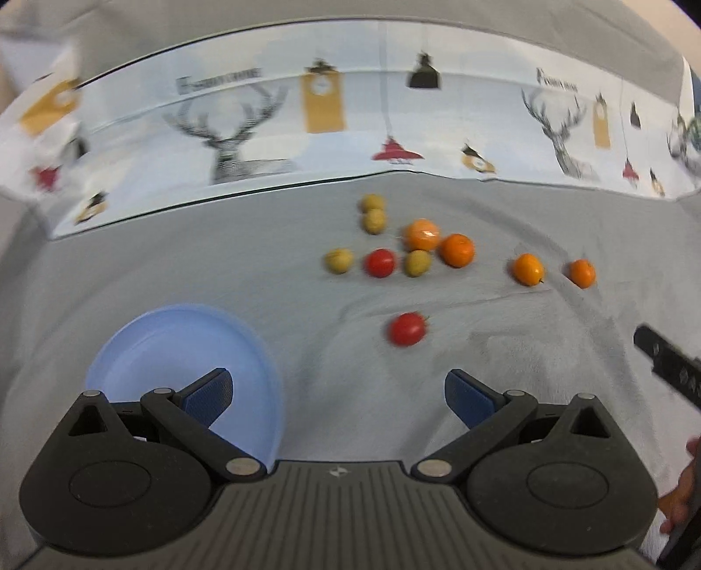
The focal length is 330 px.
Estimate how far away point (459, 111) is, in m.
0.464
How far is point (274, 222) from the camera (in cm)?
37.0
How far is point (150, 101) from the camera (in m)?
0.374
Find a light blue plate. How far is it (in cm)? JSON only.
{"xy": [171, 345], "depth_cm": 27.5}
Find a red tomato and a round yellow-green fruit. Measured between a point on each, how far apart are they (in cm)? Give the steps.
Red tomato: pixel (407, 329), depth ≈ 28.5 cm
Round yellow-green fruit: pixel (339, 260), depth ≈ 33.0 cm
Difference across the image ≈ 8.9 cm
Depth difference = 33.0 - 28.5 = 4.5 cm
Straight-line distance = √(difference across the image² + depth difference²) = √(8.9² + 4.5²) = 10.0 cm
